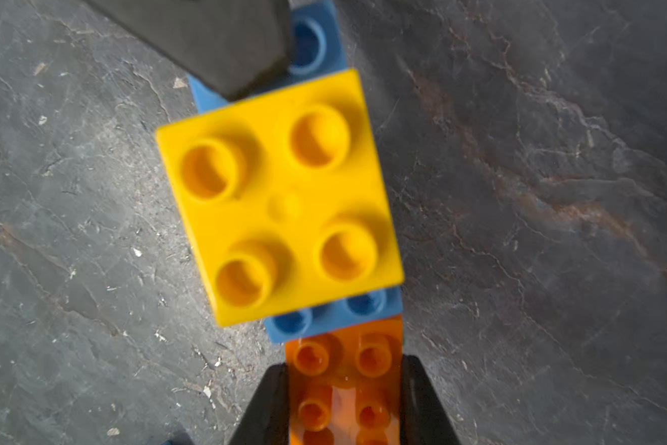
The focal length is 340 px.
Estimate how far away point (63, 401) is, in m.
0.171
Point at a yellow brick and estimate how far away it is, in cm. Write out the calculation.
Location: (270, 164)
Edges: (185, 224), (381, 175)
Size in pixels = sqrt((381 - 185)**2 + (224 - 175)**2) = 202 px
Physical size ~ 3.0 cm
Depth = focal length * physical size / size in pixels = 340 * 3.0 / 202 = 5.0 cm
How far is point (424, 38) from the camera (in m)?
0.142
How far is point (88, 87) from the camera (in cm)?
15.4
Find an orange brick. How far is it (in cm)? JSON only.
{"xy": [344, 365], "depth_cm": 9.0}
